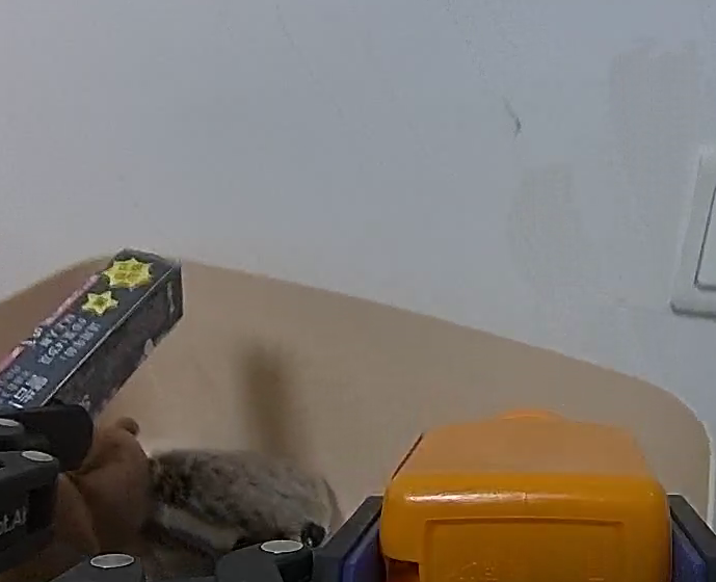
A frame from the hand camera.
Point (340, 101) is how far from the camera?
Approx. 0.359 metres.
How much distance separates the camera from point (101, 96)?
Approx. 0.371 metres.
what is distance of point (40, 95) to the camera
Approx. 0.375 metres.
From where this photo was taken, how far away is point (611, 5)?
Approx. 0.320 metres.
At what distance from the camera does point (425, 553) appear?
Approx. 0.114 metres.
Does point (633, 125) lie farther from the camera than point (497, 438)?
Yes.
